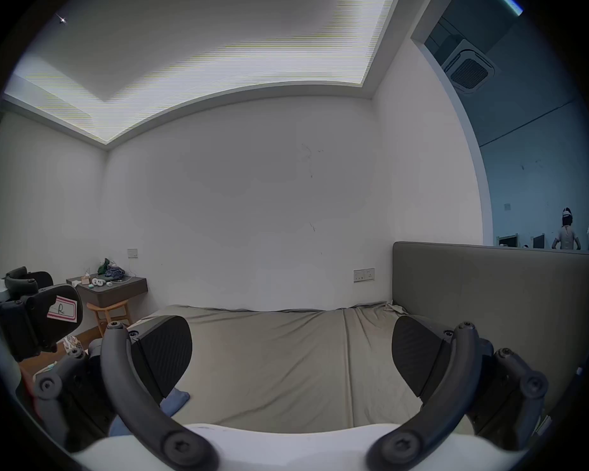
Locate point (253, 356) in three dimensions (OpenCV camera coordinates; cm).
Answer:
(-20.4, 60.8, 75.6)

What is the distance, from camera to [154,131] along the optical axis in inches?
51.97

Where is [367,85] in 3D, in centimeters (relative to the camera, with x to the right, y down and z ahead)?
(65.7, -131.9, 114.4)

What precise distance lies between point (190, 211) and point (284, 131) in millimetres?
1026

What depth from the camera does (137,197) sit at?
1336 mm

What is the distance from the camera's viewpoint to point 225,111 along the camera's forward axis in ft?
4.35

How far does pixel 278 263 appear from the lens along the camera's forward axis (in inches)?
52.79

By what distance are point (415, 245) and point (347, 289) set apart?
619 mm

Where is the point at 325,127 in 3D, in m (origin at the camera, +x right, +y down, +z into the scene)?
(0.265, -0.912, 1.335)

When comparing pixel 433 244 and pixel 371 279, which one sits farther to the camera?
pixel 371 279

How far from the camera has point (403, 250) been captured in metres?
1.14

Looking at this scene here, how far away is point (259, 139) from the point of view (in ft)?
4.38

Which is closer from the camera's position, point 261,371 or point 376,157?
point 261,371

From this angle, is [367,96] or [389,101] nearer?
[389,101]

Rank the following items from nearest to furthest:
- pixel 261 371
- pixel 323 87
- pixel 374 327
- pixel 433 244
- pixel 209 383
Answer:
pixel 209 383
pixel 261 371
pixel 433 244
pixel 374 327
pixel 323 87

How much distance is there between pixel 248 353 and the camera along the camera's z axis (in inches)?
30.94

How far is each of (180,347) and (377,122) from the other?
73.44 inches

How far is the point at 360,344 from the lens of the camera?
803 mm

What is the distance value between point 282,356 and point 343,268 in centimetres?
79.9

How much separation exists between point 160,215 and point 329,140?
1.61m

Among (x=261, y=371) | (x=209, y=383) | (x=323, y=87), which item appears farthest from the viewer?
(x=323, y=87)

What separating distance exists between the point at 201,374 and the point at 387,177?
1.79 meters

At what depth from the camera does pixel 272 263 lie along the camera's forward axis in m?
1.34
